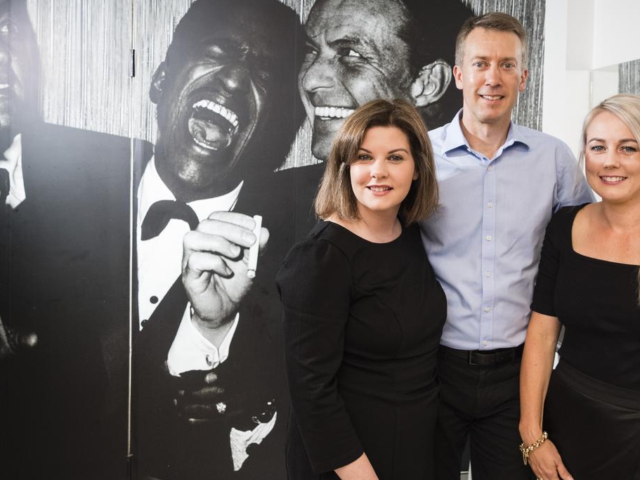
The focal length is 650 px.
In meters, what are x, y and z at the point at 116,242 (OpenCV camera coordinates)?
(-0.94, 0.01, 3.08)

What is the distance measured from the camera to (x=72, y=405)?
3.14 meters

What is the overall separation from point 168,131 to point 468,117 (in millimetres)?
1533

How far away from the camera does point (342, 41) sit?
3.09 metres

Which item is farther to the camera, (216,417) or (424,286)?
(216,417)

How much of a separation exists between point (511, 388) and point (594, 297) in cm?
43

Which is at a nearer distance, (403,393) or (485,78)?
(403,393)

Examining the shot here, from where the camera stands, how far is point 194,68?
9.91ft

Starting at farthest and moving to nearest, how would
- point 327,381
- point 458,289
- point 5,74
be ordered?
point 5,74, point 458,289, point 327,381

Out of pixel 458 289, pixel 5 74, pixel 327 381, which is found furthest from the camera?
pixel 5 74

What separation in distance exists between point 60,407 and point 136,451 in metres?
0.41

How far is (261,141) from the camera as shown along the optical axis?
10.2ft

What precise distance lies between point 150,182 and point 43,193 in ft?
1.56

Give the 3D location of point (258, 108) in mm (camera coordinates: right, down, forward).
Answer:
(-284, -615, 3074)

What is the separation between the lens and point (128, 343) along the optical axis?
10.3 ft

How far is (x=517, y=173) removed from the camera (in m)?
1.99

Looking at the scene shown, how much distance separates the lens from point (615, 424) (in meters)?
1.58

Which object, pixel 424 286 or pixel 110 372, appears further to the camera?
pixel 110 372

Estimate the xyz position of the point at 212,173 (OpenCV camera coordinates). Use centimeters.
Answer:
(-50, -31, 308)

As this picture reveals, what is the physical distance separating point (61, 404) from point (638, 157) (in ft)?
8.90

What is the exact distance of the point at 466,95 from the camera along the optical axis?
80.3 inches

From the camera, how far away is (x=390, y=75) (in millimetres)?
3128

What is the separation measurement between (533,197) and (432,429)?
2.54 ft
